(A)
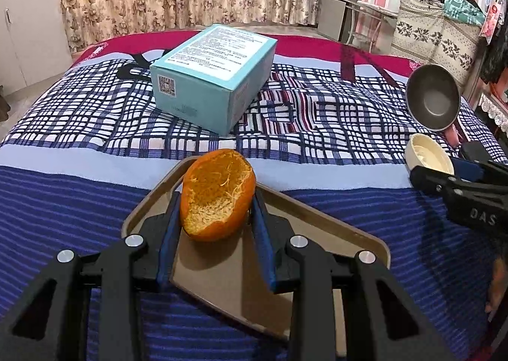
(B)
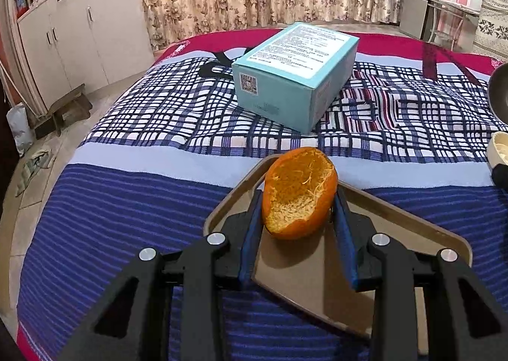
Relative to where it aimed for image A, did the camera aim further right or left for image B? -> left
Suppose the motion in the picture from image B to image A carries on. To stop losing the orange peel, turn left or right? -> left
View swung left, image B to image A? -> no
